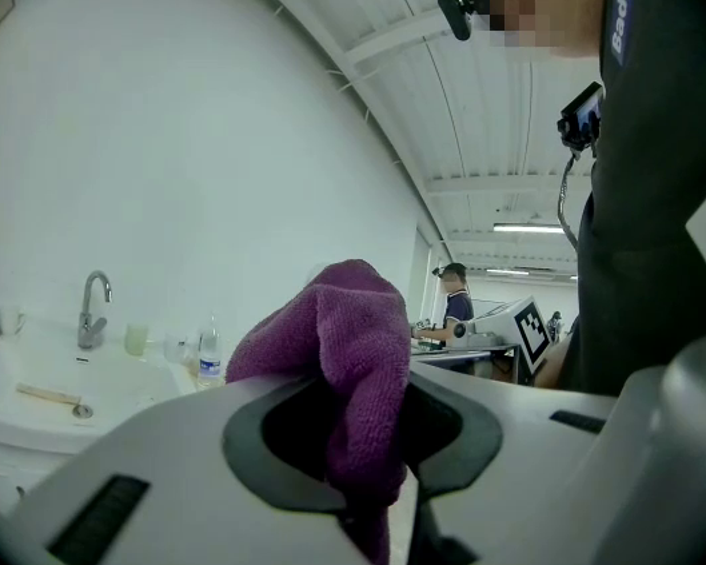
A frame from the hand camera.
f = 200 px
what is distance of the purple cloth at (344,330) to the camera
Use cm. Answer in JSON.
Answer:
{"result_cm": 8}
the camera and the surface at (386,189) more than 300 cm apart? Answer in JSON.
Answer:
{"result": false}
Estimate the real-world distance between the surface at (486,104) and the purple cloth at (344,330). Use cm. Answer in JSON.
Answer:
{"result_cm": 213}
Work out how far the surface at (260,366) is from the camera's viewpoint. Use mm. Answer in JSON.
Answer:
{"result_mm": 92}
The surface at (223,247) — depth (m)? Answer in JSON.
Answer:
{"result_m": 0.78}
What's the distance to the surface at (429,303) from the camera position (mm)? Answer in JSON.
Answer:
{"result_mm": 4064}
